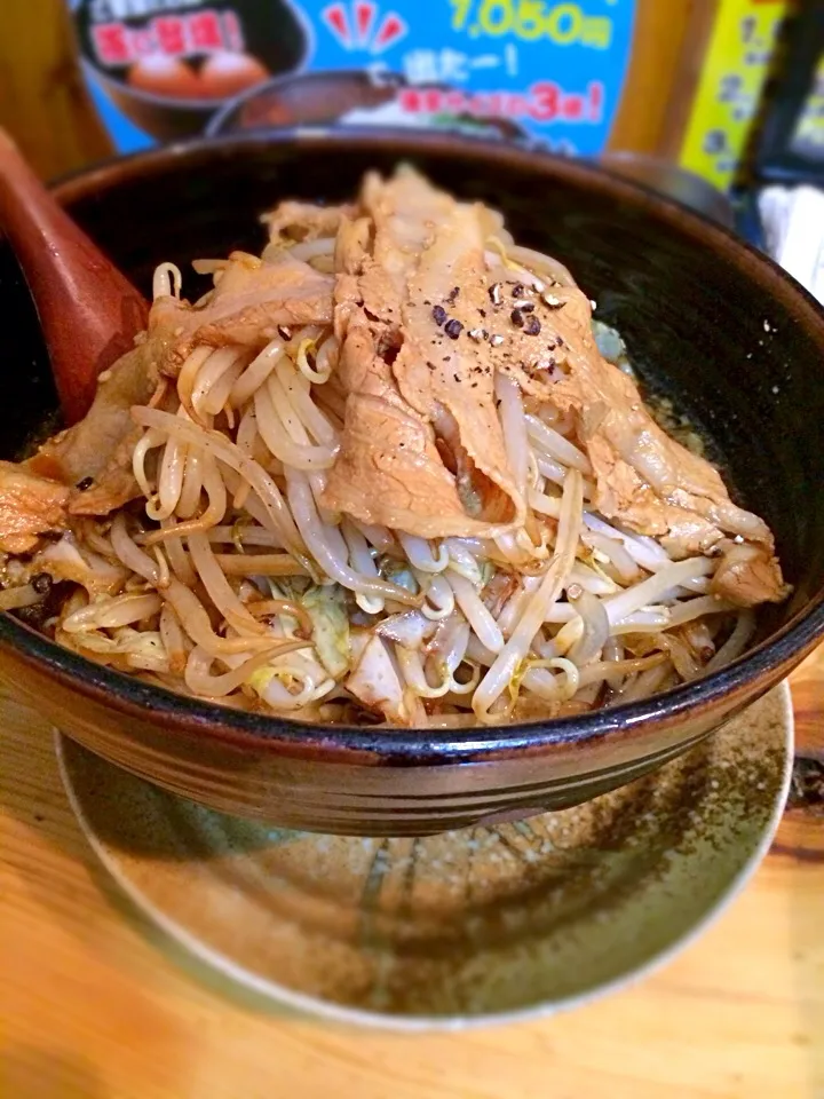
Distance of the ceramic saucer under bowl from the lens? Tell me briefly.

Depth: 39.0 cm.

